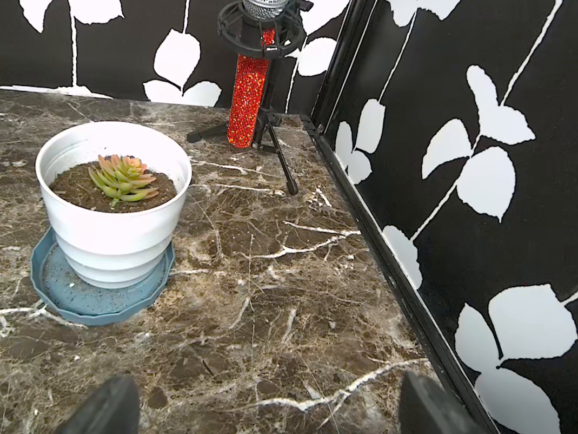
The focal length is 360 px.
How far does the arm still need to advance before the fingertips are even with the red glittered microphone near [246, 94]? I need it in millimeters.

The red glittered microphone near [246, 94]: 408 millimeters.

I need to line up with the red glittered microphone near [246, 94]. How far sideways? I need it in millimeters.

Roughly 26 millimeters to the left for the red glittered microphone near [246, 94].

